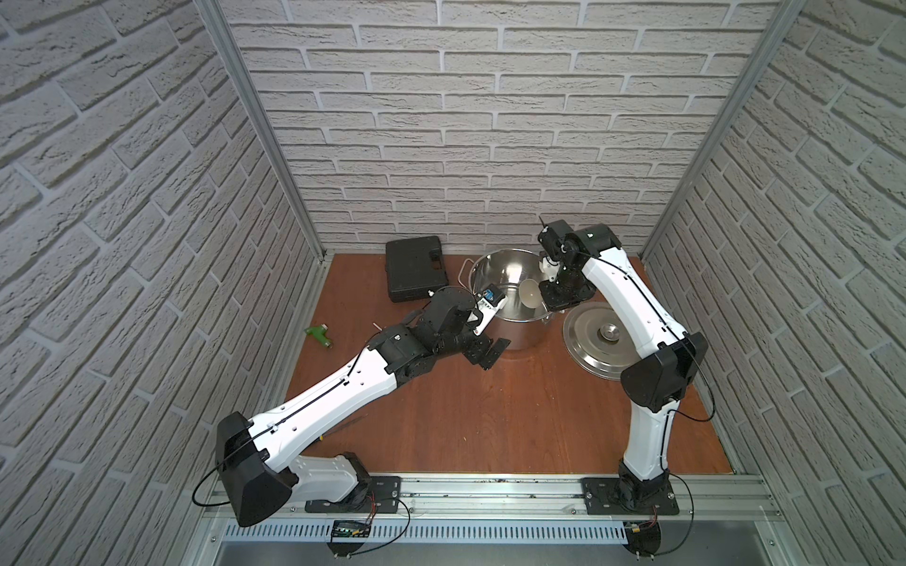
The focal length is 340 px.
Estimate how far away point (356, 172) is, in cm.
102.7
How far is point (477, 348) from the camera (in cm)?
63.4
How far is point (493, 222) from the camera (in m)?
1.163
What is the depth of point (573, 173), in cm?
102.8
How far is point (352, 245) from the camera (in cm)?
125.1
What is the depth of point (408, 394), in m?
0.910
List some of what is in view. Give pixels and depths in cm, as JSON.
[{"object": "black plastic tool case", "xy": [408, 261], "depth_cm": 114.9}]
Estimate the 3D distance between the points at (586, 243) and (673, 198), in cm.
69.3
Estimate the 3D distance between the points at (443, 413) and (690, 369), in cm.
57.0
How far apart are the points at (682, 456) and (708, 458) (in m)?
0.059
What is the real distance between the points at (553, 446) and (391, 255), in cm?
76.6
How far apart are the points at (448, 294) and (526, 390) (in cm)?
49.9
